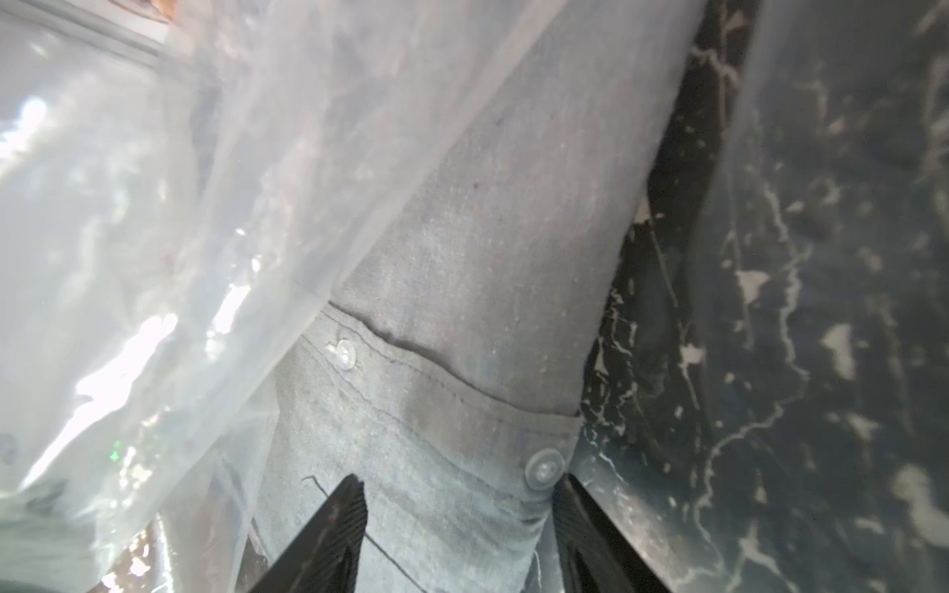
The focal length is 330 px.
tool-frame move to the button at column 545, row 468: Right by 0.9 in / up by 0.3 in / forward by 0.0 in.
